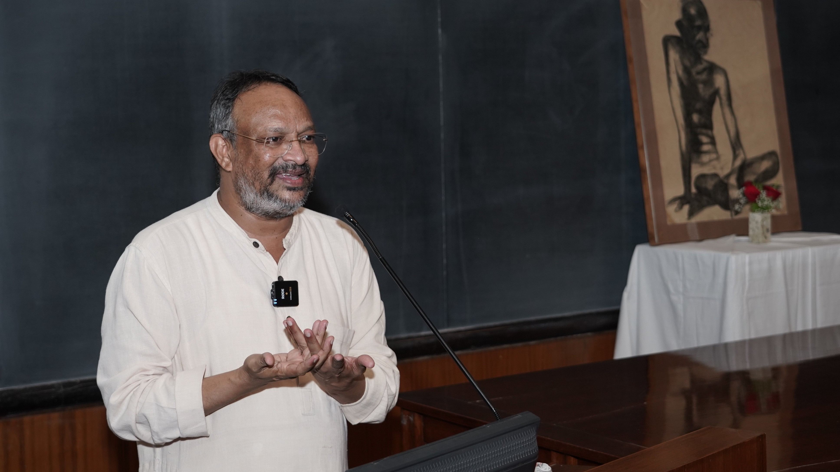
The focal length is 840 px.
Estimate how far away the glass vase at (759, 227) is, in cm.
447.3
